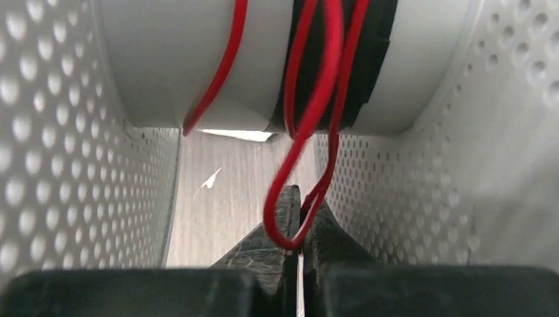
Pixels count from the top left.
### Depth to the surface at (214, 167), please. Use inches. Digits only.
15.2

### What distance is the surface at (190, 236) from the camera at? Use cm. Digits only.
36.2

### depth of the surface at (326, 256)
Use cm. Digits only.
8.7

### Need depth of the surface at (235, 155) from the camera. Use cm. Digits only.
38.1

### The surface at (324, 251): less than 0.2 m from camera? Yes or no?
yes

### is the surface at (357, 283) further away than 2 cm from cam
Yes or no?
yes

